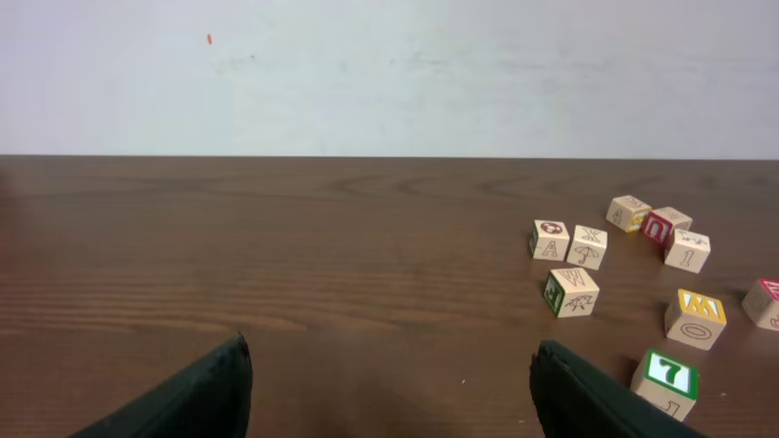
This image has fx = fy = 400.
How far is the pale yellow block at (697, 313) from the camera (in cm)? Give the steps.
Actual span ≈ 4.1 cm
Edges: (687, 344), (703, 295)
Apparent span = √((703 - 687)² + (344 - 295)²) = 52 px
Depth = focal length · actual span / apparent span = 400 · 4.1 / 52 = 31.5 cm
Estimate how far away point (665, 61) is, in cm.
54.7
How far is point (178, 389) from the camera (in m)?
0.07
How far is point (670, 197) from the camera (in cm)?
52.5
